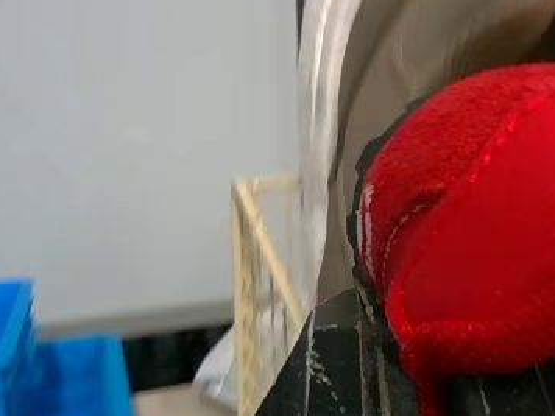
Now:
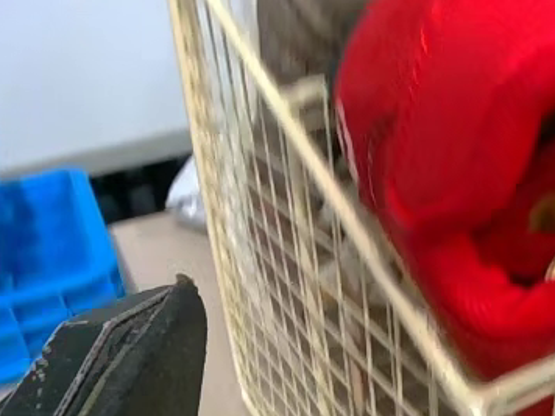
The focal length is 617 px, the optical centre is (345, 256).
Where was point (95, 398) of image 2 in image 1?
on the gripper
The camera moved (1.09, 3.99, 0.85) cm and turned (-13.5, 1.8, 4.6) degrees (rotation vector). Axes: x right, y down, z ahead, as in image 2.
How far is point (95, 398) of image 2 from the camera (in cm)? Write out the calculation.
In image 1: it moves with the camera, so can't triangulate
Depth by eye ≈ 6.3 cm
